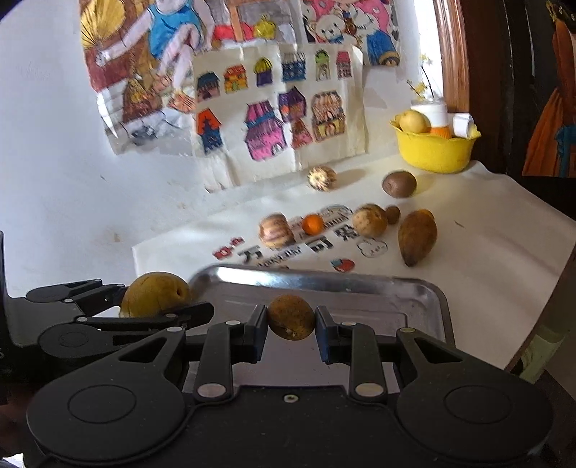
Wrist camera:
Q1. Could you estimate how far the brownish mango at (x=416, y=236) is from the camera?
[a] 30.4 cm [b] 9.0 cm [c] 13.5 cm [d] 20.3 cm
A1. [a] 30.4 cm

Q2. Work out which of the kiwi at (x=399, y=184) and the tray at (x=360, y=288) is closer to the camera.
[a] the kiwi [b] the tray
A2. [b] the tray

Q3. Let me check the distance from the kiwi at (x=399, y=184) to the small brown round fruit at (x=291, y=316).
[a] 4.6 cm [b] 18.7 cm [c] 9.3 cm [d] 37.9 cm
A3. [d] 37.9 cm

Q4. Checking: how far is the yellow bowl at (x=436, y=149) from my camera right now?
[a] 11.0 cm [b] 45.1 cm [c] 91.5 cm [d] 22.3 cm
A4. [b] 45.1 cm

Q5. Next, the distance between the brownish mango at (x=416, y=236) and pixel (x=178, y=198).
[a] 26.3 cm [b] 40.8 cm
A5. [b] 40.8 cm

